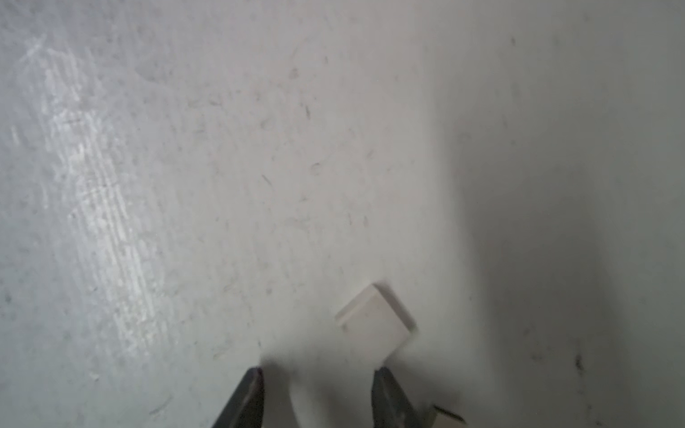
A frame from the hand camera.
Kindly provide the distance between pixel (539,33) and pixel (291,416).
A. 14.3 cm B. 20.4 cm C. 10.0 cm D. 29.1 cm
A.
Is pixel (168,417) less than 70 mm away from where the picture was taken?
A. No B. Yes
A.
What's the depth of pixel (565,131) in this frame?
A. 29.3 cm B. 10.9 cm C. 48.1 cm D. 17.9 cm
B.
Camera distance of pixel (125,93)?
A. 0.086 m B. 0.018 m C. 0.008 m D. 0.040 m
A.
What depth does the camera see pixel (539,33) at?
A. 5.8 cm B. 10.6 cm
B.
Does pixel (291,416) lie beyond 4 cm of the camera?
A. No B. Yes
B.
